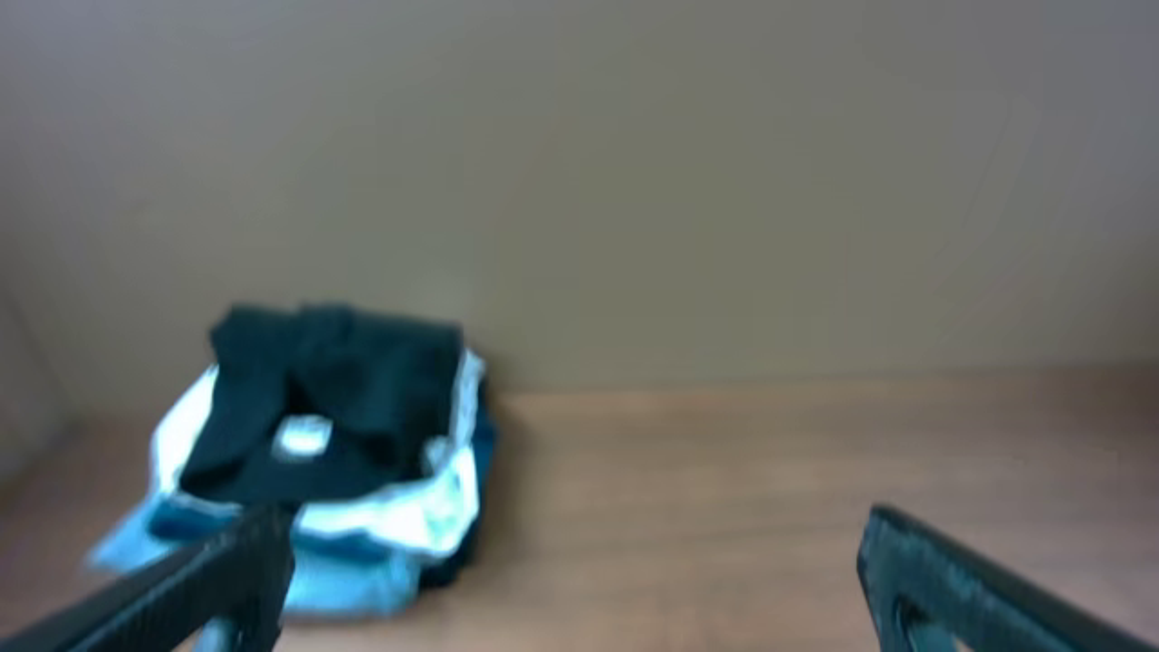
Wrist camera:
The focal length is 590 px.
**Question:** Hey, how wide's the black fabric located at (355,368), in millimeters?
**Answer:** Maybe 182 mm.

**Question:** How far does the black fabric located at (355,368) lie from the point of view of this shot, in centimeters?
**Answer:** I'd estimate 45.2 cm.

